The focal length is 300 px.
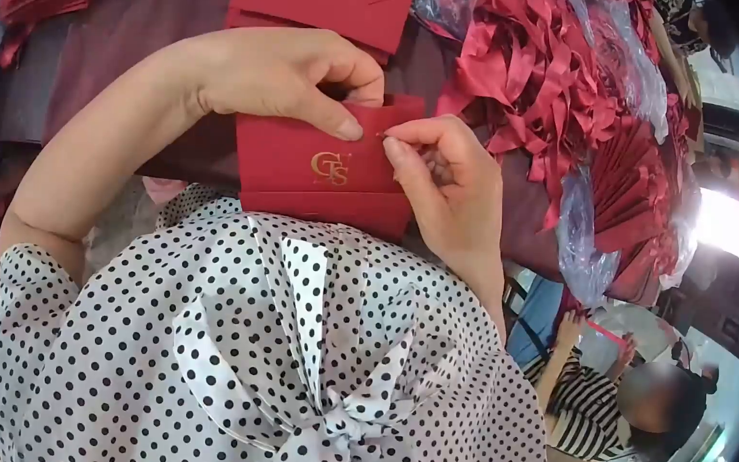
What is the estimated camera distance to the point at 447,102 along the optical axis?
22.2 cm

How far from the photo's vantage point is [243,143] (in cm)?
18.7

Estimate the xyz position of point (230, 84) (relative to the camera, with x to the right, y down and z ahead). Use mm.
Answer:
(-67, -75, 122)

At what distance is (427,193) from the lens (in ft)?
0.594

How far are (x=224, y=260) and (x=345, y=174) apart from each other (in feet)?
0.337

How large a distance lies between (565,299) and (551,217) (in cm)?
64.5

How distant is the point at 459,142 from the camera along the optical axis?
0.163 meters

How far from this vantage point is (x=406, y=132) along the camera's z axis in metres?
0.173

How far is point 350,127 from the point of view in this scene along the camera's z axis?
0.564ft

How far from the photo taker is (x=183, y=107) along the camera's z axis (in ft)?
0.429

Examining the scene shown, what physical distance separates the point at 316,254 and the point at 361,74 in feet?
0.355

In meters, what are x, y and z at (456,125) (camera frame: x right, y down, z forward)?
(0.053, -0.063, 0.164)

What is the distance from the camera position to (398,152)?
18.0 centimetres

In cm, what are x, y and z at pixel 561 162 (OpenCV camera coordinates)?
(24.6, -8.9, 31.0)

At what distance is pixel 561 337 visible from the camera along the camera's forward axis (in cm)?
67.6
